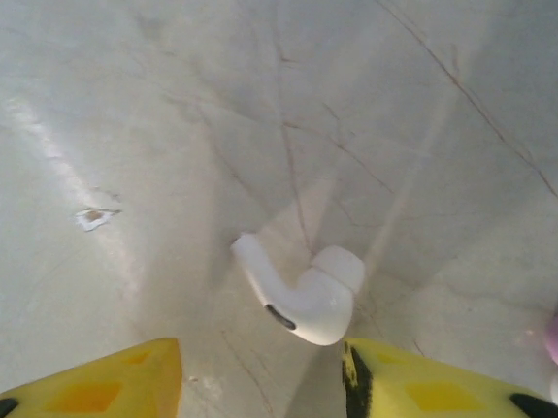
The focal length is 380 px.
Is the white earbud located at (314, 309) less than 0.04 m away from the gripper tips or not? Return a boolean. true
